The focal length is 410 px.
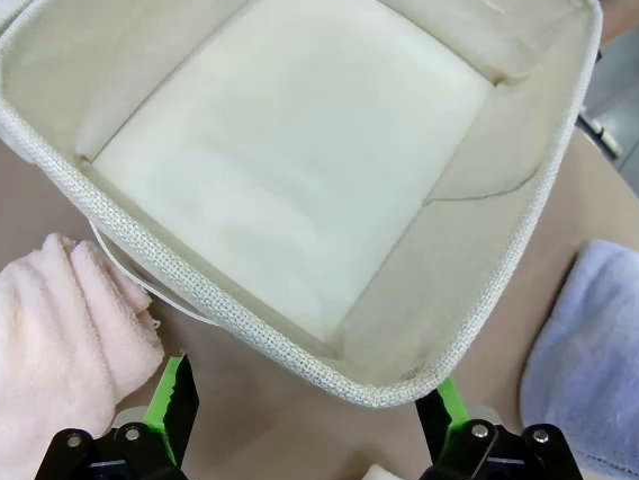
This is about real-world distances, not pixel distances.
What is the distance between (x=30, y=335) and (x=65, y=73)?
0.128 meters

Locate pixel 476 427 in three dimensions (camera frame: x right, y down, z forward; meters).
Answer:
(0.041, 0.048, 0.093)

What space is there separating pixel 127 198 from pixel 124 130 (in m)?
0.050

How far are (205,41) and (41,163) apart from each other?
0.648 ft

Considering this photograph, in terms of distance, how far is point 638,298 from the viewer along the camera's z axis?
0.714 ft

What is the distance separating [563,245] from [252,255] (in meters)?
0.250

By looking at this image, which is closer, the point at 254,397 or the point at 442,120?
the point at 254,397

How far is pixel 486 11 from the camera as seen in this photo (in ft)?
0.832

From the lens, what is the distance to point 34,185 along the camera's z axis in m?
0.235

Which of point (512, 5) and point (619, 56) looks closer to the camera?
point (512, 5)

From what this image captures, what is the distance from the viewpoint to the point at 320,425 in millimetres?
241

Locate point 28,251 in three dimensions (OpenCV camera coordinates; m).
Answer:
(-0.195, 0.008, 0.226)

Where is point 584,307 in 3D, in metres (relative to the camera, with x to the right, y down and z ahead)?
(0.195, 0.049, 0.255)

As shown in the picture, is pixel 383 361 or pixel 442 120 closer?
pixel 383 361

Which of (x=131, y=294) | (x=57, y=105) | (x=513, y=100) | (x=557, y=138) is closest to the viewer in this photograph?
(x=557, y=138)

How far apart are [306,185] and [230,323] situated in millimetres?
162

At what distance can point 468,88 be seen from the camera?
30.3 cm

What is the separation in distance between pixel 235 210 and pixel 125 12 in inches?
5.42

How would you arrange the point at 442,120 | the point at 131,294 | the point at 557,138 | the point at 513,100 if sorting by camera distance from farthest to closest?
the point at 442,120, the point at 513,100, the point at 131,294, the point at 557,138

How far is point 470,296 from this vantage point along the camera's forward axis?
13.8cm

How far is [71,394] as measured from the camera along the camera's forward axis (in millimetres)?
152

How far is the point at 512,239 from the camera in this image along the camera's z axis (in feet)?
0.451

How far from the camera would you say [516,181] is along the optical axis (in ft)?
0.566
